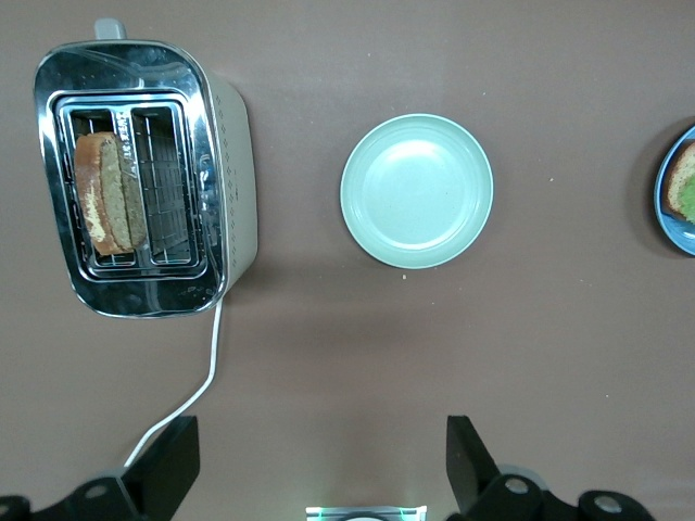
A string stretched from the spot at [323, 340] to the spot at [165, 154] would measure 33.1 cm.
A string stretched from the spot at [554, 283] to the spot at [464, 322] would measure 14.1 cm.
A string stretched from the spot at [585, 38] to the spot at [673, 211] would measure 25.7 cm.
Seen from the camera, the spot at [464, 322] lies at a depth of 61.4 cm.
Relative to the camera, the spot at [585, 38] sits at a depth of 53.0 cm.
Of the spot at [165, 154] and the spot at [673, 211], the lower depth value goes to the spot at [165, 154].
The camera is separated from the spot at [554, 283] by 60.5 cm.
